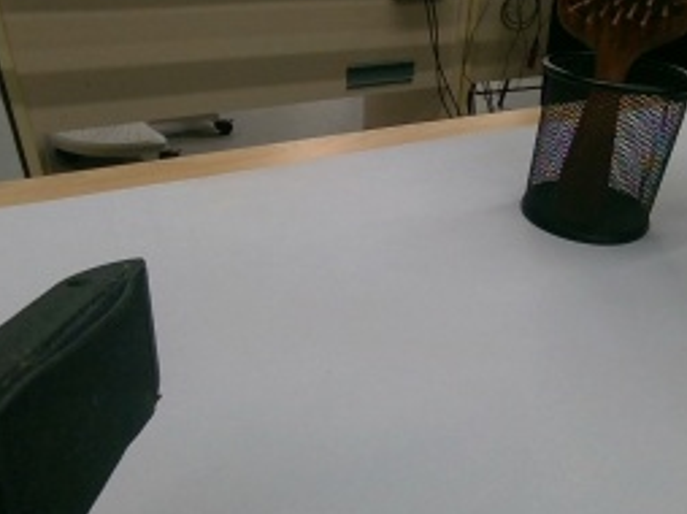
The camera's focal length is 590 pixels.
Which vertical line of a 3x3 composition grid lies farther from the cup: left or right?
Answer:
left
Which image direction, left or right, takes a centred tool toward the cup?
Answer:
right
